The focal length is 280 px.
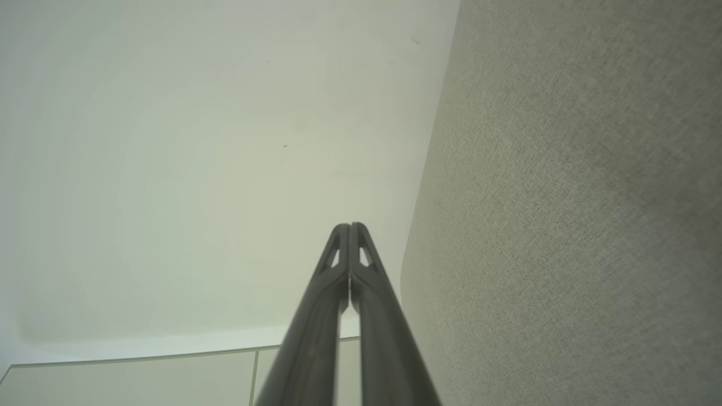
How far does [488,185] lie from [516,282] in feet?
0.280

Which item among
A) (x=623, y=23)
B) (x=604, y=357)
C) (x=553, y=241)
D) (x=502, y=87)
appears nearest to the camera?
(x=623, y=23)

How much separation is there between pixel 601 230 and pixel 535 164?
0.197 feet

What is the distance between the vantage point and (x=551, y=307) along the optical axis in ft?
0.568

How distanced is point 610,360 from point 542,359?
0.055 meters

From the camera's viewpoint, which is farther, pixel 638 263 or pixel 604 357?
pixel 604 357

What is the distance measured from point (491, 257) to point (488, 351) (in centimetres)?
9.3

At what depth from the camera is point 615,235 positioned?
0.128m

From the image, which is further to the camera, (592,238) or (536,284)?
(536,284)

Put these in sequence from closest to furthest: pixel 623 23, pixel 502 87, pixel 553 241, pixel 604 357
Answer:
pixel 623 23 < pixel 604 357 < pixel 553 241 < pixel 502 87

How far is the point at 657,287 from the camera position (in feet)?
0.365

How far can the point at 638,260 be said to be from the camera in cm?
11.9

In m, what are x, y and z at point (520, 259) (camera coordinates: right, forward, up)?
(0.116, 0.200, -0.027)

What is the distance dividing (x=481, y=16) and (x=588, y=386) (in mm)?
288

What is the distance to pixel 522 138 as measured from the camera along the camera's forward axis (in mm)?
188

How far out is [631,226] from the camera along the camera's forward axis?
0.120m

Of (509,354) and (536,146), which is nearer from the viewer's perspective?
(536,146)

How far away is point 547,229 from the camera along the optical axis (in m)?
0.170

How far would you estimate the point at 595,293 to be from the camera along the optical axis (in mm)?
141

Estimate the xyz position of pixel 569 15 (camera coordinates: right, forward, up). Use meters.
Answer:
(0.111, 0.141, 0.112)

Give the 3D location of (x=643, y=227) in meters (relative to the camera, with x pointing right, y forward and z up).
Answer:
(0.122, 0.114, -0.002)

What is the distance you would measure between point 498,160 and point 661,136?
118 millimetres

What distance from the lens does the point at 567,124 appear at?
0.488ft
